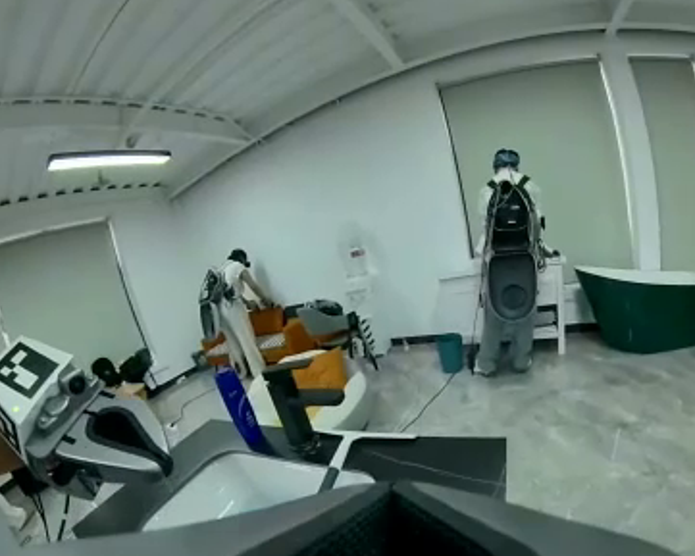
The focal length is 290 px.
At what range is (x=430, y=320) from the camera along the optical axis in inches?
121.96

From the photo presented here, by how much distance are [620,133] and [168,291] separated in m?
6.038

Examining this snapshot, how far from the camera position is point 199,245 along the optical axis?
14.972ft

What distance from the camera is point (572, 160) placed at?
7.390 feet

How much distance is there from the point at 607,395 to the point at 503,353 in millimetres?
949

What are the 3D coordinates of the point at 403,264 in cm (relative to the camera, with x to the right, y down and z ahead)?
(60.0, -15.5, 313.4)

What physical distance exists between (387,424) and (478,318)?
116.5cm

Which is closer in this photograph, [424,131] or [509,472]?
[509,472]

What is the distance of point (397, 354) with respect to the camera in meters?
2.997

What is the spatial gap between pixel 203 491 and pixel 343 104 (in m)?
3.550

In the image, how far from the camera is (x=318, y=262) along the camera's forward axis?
3616mm

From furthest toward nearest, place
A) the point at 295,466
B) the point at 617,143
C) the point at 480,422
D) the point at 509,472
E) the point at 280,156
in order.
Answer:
the point at 280,156
the point at 617,143
the point at 480,422
the point at 509,472
the point at 295,466

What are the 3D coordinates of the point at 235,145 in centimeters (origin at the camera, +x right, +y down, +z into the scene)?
(-145.2, -173.9, 368.2)

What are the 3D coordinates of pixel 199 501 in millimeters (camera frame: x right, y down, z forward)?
(-351, 473, 500)

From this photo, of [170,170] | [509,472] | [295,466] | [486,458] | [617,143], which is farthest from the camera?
[170,170]

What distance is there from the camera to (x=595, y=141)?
2.117 meters

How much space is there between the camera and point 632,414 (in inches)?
41.41

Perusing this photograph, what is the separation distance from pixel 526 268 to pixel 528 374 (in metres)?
0.862

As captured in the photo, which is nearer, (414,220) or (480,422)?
(480,422)

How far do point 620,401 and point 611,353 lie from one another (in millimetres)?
741

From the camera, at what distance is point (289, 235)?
3.730 metres

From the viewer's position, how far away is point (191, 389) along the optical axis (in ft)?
11.993

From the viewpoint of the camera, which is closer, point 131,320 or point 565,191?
point 565,191
